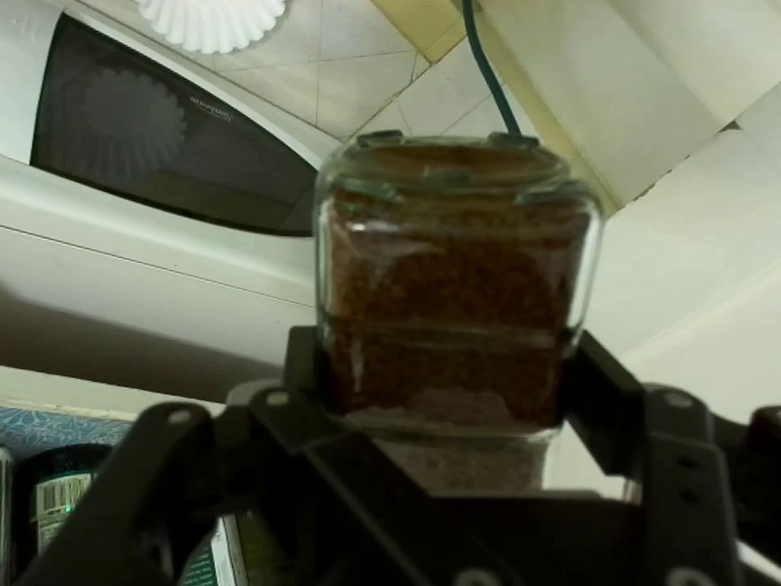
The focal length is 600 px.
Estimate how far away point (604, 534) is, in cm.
8.8
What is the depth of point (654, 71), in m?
0.51
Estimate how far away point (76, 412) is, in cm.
35.7
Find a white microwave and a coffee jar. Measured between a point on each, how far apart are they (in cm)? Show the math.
White microwave: at (3, 112), depth ≈ 35.8 cm
Coffee jar: at (459, 220), depth ≈ 12.1 cm
Offset in the image plane ≈ 23.8 cm
Depth offset = 35.8 - 12.1 = 23.7 cm
Distance = √(offset in the image plane² + depth offset²) = √(23.8² + 23.7²) = 33.6 cm
